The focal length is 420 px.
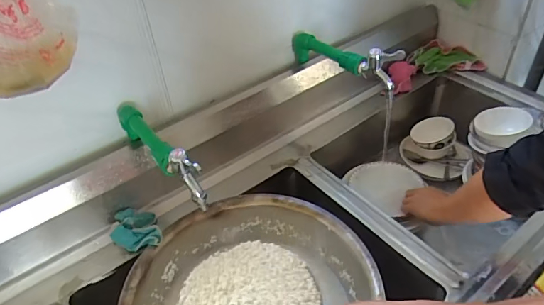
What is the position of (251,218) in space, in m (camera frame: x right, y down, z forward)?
(-0.041, 0.129, 0.820)

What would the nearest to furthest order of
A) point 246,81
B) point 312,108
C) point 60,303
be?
point 60,303 → point 246,81 → point 312,108

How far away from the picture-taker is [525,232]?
74.1 cm

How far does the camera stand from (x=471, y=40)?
3.579 ft

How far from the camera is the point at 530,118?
921 mm

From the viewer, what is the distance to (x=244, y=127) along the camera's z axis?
891mm

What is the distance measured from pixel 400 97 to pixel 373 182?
24.9 cm

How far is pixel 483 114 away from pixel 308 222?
0.50 m

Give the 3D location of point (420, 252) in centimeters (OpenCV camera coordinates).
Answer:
(25.5, 17.2, 71.7)

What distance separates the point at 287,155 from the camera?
928mm

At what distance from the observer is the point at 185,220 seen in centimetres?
78.7

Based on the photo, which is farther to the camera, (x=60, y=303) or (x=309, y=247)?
(x=309, y=247)

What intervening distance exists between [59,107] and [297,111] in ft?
1.62

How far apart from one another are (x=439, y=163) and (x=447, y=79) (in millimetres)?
225

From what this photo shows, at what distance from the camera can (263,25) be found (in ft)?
2.85

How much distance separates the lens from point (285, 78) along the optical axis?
0.90 m

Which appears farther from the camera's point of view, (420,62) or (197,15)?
(420,62)

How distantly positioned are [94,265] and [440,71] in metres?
0.95

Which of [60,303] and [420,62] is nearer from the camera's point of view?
[60,303]

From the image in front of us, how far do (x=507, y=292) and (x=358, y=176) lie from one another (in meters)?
0.41

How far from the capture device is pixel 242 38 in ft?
2.78

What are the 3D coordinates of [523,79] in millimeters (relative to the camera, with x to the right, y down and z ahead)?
(673, -195, 1114)

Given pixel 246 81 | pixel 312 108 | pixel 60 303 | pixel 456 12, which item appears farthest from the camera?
pixel 456 12
